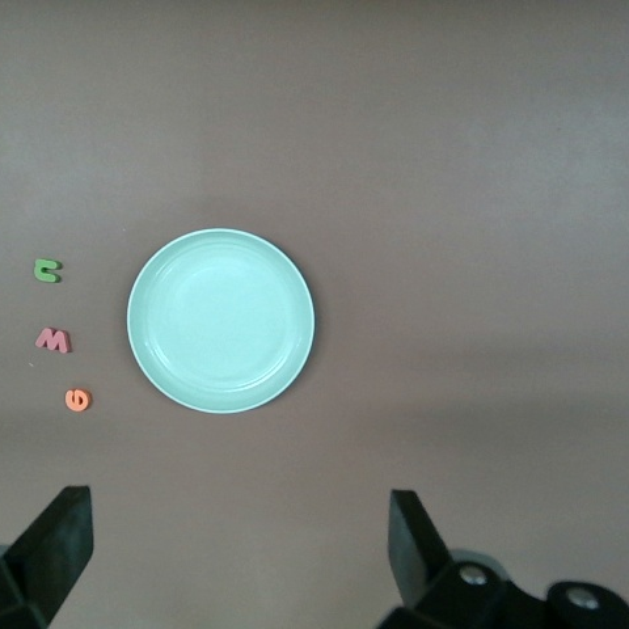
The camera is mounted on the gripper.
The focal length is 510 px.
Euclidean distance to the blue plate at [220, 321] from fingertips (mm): 398
